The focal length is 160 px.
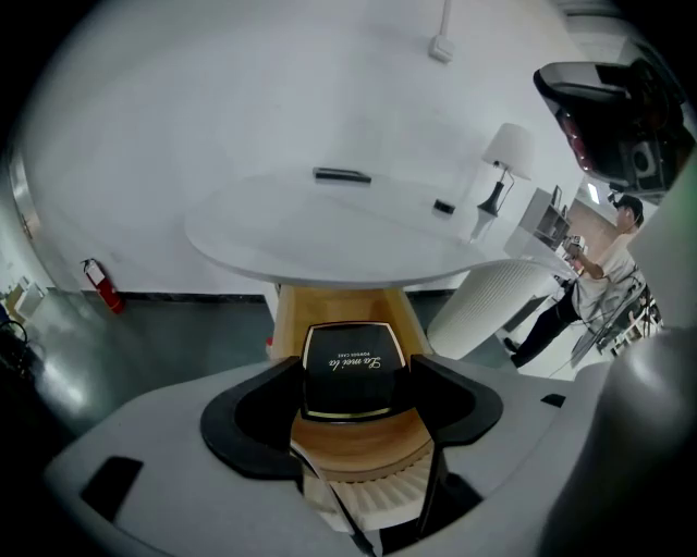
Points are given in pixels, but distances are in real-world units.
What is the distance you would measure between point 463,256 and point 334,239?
15.6 centimetres

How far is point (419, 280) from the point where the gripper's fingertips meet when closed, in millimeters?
72

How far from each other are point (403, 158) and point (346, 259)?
637 mm

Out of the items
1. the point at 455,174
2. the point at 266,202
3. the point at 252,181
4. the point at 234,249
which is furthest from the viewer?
the point at 455,174

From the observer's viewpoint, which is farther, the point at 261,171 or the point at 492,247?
the point at 261,171

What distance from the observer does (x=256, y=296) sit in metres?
0.901

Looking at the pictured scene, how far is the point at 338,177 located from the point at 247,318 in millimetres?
907

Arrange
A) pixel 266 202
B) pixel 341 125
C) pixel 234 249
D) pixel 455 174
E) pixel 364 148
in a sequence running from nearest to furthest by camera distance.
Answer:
1. pixel 234 249
2. pixel 266 202
3. pixel 341 125
4. pixel 364 148
5. pixel 455 174

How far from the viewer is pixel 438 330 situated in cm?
81.3

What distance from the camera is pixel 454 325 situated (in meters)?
0.716

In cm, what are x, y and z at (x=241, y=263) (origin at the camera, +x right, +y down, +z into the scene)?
(-9.2, -1.0, 12.1)

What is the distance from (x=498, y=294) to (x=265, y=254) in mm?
758

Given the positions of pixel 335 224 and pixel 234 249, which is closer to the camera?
pixel 234 249

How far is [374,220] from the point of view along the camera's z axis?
22.2cm

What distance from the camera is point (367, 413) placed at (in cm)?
8.2

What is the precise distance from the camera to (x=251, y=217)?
0.185 meters

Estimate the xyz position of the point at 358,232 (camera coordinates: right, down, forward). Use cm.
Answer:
(0.7, -5.1, 18.9)

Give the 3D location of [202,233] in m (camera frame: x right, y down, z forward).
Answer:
(-0.170, -0.048, 0.145)

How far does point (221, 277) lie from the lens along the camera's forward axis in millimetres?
776

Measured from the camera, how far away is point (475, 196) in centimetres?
69.8

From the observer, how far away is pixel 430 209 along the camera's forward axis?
0.324 metres

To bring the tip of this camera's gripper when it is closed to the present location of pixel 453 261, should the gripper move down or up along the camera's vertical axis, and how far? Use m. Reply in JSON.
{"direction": "up", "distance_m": 0.069}

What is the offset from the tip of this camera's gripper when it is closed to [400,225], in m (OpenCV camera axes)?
(0.059, -0.124, 0.113)

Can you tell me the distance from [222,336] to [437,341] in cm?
120.0

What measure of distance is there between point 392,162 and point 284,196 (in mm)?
510

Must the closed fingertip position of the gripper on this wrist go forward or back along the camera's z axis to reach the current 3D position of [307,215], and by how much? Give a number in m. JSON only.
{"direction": "forward", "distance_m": 0.094}

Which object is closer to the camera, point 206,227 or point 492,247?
point 206,227
